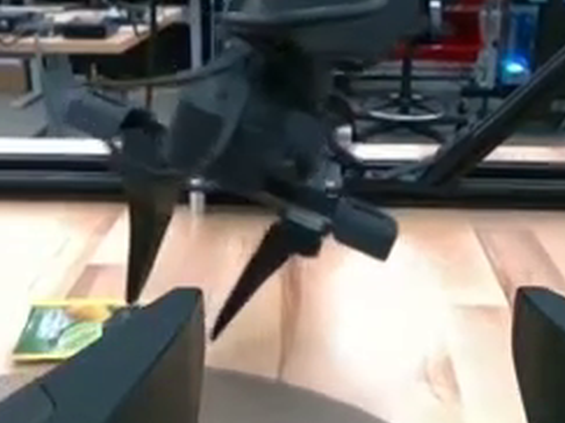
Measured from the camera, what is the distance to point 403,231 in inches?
22.65

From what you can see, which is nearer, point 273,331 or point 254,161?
point 254,161

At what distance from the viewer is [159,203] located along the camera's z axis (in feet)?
1.274

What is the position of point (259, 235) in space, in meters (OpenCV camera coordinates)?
(-0.017, 0.018, 0.565)

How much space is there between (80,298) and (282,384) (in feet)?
0.520

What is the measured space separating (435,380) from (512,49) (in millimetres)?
3483

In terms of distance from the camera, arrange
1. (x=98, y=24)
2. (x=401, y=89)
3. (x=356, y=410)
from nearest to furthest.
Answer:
(x=356, y=410)
(x=98, y=24)
(x=401, y=89)

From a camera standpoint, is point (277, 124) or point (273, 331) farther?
point (273, 331)

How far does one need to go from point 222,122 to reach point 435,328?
199mm

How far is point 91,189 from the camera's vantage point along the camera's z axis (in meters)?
0.636

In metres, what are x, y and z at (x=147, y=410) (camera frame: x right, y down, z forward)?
(-0.014, 0.021, 0.079)

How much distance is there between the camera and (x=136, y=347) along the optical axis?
85 millimetres

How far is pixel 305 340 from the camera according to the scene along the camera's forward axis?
43.0 centimetres

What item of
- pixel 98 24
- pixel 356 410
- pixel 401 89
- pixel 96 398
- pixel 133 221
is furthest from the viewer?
pixel 401 89

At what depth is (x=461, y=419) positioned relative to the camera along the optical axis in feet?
1.182

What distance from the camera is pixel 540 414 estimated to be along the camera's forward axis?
95 mm

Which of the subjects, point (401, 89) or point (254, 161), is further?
point (401, 89)

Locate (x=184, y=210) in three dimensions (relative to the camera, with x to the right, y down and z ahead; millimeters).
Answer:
(-79, -1, 615)

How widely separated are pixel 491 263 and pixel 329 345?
0.159 metres

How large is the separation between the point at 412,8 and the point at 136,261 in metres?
0.197

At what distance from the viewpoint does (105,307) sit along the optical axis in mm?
463

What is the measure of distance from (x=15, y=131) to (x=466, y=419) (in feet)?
10.499

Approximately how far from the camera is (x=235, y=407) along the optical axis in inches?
14.51
